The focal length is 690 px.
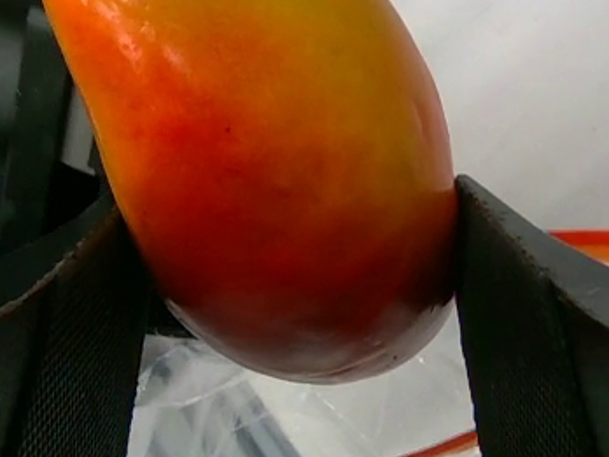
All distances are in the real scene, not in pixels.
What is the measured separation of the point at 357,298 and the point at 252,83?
0.044 m

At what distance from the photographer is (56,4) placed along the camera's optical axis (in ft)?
0.337

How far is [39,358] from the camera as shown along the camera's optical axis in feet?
0.284

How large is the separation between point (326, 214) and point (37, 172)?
75mm

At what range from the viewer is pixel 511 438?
10.7cm

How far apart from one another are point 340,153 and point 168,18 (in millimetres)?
34

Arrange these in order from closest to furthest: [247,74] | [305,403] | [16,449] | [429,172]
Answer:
[16,449] < [247,74] < [429,172] < [305,403]

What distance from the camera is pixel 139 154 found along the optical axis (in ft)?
0.358

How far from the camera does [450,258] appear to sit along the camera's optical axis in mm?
136

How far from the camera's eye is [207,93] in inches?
4.02

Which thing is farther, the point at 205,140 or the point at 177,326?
the point at 177,326

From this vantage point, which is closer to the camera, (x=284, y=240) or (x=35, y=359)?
(x=35, y=359)

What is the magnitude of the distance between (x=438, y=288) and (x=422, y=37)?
42.2 cm

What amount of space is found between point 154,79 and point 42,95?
0.053m

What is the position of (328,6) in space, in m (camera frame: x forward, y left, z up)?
(0.105, -0.004, 0.035)

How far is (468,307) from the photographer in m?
0.134

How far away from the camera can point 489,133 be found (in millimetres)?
462

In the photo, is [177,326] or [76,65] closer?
[76,65]

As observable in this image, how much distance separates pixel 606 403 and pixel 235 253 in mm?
62

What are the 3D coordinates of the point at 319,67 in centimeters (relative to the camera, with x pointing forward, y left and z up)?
(10.4, -0.2, 2.5)

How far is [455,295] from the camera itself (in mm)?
144

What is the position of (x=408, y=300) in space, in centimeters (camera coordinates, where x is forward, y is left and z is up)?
(13.0, -1.9, -1.3)

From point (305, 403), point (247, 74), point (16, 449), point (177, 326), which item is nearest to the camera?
point (16, 449)
